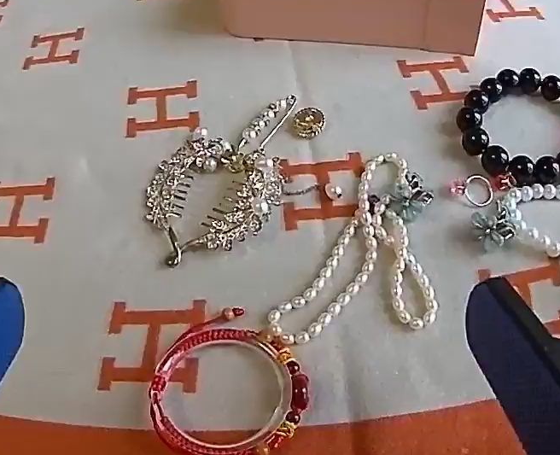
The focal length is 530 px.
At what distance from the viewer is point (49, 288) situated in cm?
24.9

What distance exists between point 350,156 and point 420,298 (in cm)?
8.9

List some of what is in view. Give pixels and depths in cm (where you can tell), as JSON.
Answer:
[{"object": "blanket", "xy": [72, 102], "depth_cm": 31.9}, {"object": "red bangle", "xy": [230, 387]}, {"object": "looped pearl necklace", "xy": [371, 247]}]

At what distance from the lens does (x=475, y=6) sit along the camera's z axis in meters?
0.285

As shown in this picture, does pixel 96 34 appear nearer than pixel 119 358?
No

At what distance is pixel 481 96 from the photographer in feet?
0.926

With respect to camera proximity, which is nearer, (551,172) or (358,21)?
(551,172)

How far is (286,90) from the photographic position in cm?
31.1

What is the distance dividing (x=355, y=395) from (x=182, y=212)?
127mm

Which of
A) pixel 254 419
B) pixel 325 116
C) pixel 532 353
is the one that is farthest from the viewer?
pixel 325 116

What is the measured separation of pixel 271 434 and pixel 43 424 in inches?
4.07

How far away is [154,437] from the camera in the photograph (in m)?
0.209

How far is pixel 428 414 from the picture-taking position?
0.680 feet

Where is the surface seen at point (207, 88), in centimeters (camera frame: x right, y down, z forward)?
(-4.5, -8.6, 31.7)

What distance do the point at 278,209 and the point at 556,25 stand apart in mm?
255

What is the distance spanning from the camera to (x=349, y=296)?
0.238 meters

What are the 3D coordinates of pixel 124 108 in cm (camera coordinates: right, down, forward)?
(-9.8, -7.3, 31.3)

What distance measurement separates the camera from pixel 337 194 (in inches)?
10.40
